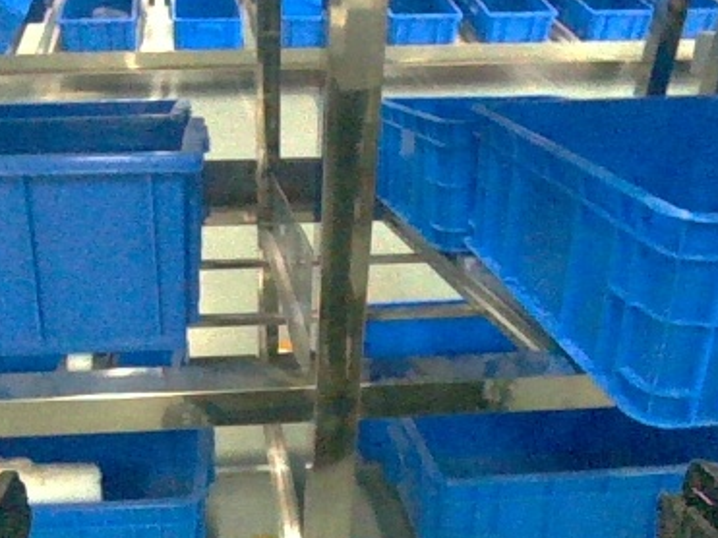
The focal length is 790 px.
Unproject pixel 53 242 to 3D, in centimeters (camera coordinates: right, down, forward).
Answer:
(-24.6, -2.1, 61.3)

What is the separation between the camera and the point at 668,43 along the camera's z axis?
1317 mm

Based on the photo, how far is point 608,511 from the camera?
947 millimetres

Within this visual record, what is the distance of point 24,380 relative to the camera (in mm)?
623

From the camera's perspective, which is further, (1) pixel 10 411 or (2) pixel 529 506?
(2) pixel 529 506

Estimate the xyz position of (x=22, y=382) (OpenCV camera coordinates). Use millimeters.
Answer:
(-278, 94, 621)

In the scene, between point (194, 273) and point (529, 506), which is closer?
point (194, 273)

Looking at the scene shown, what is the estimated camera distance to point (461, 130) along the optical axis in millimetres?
925

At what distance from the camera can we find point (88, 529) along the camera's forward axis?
0.84 meters

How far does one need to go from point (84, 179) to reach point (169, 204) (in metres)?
0.07

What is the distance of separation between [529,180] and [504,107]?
16.7 cm

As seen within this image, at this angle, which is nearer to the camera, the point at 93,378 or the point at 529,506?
the point at 93,378

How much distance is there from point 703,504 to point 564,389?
607mm

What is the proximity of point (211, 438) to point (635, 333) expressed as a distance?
23.27 inches

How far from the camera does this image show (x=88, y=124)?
913 millimetres

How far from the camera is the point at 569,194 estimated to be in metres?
0.67

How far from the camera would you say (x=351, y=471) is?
690 mm

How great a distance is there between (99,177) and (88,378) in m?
0.17

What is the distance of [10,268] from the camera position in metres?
0.61

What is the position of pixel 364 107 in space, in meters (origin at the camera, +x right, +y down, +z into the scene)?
(0.003, -0.110, 0.544)

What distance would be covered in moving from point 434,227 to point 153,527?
0.50 metres
